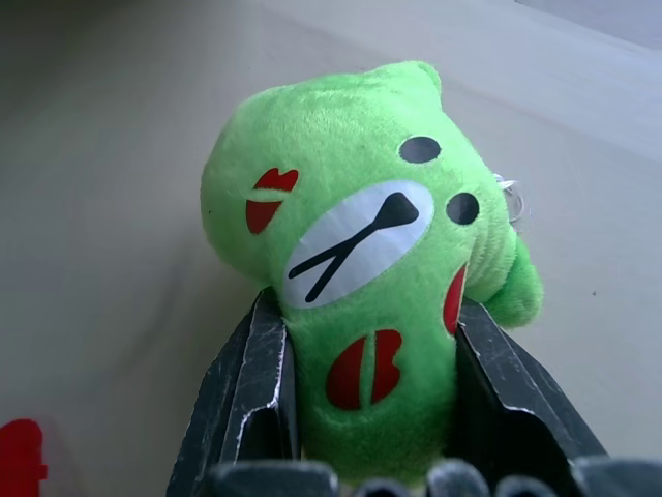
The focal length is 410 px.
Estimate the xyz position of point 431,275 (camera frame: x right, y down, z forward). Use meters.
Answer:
(0.018, 0.005, 0.069)

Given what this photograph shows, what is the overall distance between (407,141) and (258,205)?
0.032 m

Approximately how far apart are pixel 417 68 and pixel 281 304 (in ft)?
0.222

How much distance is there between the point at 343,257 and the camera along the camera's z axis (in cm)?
7.1

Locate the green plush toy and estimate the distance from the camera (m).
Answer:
(363, 250), 0.070 m

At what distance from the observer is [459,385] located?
0.067m

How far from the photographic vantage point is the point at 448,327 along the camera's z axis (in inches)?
2.69

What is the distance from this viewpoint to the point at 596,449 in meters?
0.056

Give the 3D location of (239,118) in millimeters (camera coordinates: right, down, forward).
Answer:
(-20, -31, 97)

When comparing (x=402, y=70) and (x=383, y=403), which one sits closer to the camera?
(x=383, y=403)

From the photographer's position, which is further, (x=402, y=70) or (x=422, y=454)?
(x=402, y=70)

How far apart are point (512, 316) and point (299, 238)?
4.9 cm

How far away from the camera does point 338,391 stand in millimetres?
68

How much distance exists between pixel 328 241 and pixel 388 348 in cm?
2.1

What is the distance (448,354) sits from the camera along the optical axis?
68 millimetres

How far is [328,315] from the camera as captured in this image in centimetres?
7.0

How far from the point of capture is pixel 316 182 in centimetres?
7.8
